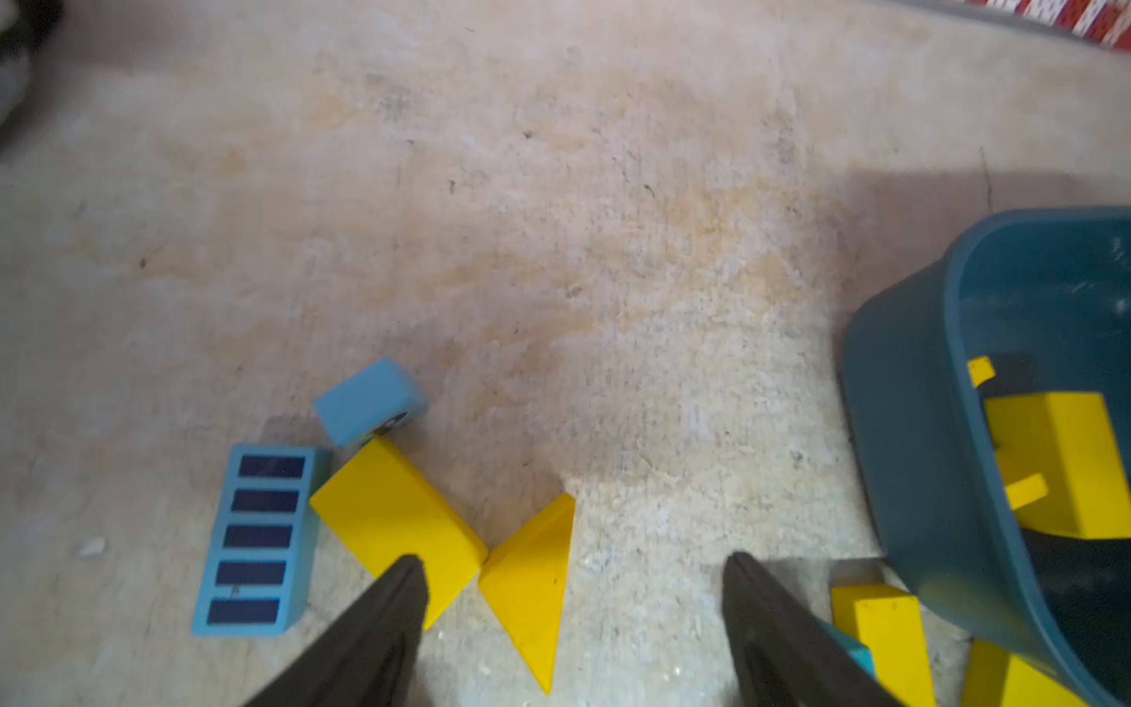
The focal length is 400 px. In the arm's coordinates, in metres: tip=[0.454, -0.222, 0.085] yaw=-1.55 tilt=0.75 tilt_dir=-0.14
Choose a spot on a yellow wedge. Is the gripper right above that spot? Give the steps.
Yellow wedge: pixel (529, 587)
Going straight down, the gripper lands at: (551, 540)
Error right in the picture ≈ -0.007 m
Error up in the picture ≈ -0.014 m
Picture right, in the arm's axes = (cos(yaw), sin(yaw)) = (cos(-1.55), sin(-1.55)) = (0.021, -1.000)
Picture up, in the arm's axes = (-sin(yaw), cos(yaw)) = (1.000, 0.021)
Move = error right × picture right + error up × picture up = -0.007 × (0.021, -1.000) + (-0.014) × (1.000, 0.021) = (-0.014, 0.007) m
Target = tip + move = (0.454, -0.222) + (-0.014, 0.007) = (0.440, -0.215) m
Length of the move = √((-0.014)² + 0.007²) = 0.016 m
Lined up (within 0.02 m)? 0.016 < 0.02, so yes
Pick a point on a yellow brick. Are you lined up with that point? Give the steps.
Yellow brick: pixel (392, 519)
Going straight down, the gripper lands at: (551, 540)
Error right in the picture ≈ -0.057 m
Error up in the picture ≈ 0.006 m
Picture right, in the arm's axes = (cos(yaw), sin(yaw)) = (cos(-1.55), sin(-1.55)) = (0.021, -1.000)
Picture up, in the arm's axes = (-sin(yaw), cos(yaw)) = (1.000, 0.021)
Move = error right × picture right + error up × picture up = -0.057 × (0.021, -1.000) + 0.006 × (1.000, 0.021) = (0.005, 0.057) m
Target = tip + move = (0.454, -0.222) + (0.005, 0.057) = (0.459, -0.165) m
Length of the move = √(0.005² + 0.057²) = 0.057 m
Lined up (within 0.02 m)? 0.057 ≥ 0.02, so no
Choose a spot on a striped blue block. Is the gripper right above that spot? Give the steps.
Striped blue block: pixel (258, 538)
Going straight down, the gripper lands at: (551, 540)
Error right in the picture ≈ -0.101 m
Error up in the picture ≈ 0.001 m
Picture right, in the arm's axes = (cos(yaw), sin(yaw)) = (cos(-1.55), sin(-1.55)) = (0.021, -1.000)
Picture up, in the arm's axes = (-sin(yaw), cos(yaw)) = (1.000, 0.021)
Move = error right × picture right + error up × picture up = -0.101 × (0.021, -1.000) + 0.001 × (1.000, 0.021) = (-0.001, 0.101) m
Target = tip + move = (0.454, -0.222) + (-0.001, 0.101) = (0.453, -0.121) m
Length of the move = √((-0.001)² + 0.101²) = 0.101 m
Lined up (within 0.02 m)? 0.101 ≥ 0.02, so no
